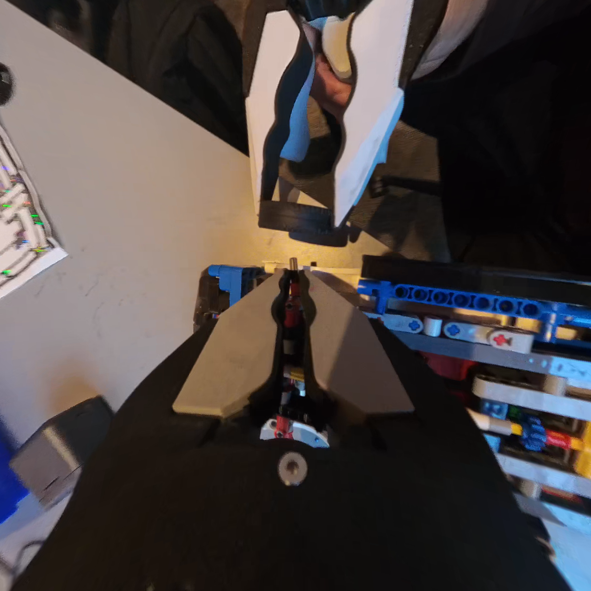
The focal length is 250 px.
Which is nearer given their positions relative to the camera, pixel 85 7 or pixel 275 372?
pixel 275 372

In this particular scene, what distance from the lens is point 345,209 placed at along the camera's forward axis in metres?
0.126

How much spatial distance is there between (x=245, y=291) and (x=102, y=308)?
175mm

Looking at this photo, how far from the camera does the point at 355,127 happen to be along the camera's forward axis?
116mm

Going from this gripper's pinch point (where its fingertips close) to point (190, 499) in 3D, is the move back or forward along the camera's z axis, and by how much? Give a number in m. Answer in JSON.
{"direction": "back", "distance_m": 0.107}

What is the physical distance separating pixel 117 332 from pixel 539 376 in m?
0.301

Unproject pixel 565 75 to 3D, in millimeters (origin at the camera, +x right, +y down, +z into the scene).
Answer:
(241, -196, 221)

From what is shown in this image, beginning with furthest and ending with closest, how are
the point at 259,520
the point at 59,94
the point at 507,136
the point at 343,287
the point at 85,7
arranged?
the point at 85,7 > the point at 507,136 > the point at 59,94 > the point at 343,287 > the point at 259,520

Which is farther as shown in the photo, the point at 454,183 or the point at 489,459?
the point at 454,183

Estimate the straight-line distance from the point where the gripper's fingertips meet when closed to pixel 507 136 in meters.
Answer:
0.306

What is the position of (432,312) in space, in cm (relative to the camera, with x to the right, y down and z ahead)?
(6.3, 0.8, 11.4)

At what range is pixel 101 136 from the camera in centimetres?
20.8

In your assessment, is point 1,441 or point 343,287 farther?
point 1,441

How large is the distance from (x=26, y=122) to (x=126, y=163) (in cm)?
10.9

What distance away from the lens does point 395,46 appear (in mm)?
107

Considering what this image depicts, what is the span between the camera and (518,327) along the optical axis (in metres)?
0.101

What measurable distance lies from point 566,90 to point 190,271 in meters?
0.372

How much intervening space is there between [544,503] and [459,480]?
0.350ft

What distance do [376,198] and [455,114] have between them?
0.494m

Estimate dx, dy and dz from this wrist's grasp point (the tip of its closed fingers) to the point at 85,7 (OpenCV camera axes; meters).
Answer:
(-0.617, -0.830, 0.576)

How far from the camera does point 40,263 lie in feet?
0.781

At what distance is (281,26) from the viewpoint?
12.7 cm

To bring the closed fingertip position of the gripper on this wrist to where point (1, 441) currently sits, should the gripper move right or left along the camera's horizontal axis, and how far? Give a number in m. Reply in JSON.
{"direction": "left", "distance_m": 0.332}

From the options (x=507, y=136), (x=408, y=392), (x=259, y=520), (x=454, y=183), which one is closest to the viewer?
(x=259, y=520)

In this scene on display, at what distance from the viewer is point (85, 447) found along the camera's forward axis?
0.695 feet

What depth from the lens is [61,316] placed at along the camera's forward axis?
24.6 cm

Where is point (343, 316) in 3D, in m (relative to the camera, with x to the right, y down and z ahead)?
(0.019, 0.008, 0.097)
